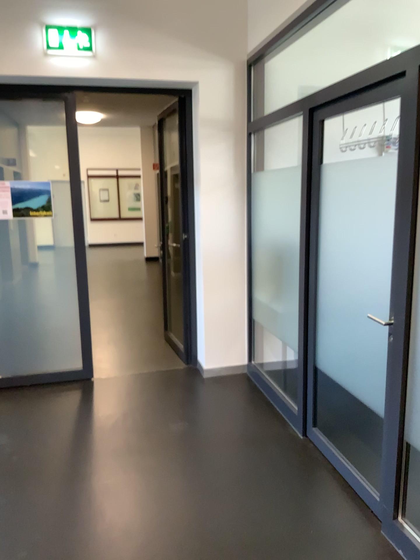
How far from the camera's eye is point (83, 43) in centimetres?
343

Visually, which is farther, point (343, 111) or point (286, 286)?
point (286, 286)

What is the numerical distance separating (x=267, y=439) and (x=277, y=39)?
265cm

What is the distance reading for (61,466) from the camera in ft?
9.16

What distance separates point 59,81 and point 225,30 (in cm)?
136

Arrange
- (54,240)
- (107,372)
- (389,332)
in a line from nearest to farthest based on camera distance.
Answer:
(389,332) → (54,240) → (107,372)

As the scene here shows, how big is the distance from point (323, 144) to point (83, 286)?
2.24m

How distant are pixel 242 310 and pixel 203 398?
84 centimetres

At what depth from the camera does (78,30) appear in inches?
135

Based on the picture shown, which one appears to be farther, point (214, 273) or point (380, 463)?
point (214, 273)

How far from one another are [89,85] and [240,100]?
1178mm

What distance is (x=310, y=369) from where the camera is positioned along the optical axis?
3.00 m

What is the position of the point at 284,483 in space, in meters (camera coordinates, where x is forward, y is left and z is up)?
(2.59, -0.42, -1.16)

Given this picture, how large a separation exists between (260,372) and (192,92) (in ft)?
7.67

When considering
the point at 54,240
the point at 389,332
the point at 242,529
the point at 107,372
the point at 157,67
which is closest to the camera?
the point at 389,332

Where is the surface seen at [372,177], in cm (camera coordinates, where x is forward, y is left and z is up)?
(224, -78, 46)

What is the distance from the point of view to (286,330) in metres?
3.64

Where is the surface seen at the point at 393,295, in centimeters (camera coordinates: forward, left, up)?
(201, -79, -9)

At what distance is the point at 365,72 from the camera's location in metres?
2.19

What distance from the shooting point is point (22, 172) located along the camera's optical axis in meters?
3.75

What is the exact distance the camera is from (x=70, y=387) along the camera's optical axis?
3.92 metres

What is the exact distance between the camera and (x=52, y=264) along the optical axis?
3.94 m

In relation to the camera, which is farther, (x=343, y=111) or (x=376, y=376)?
(x=343, y=111)
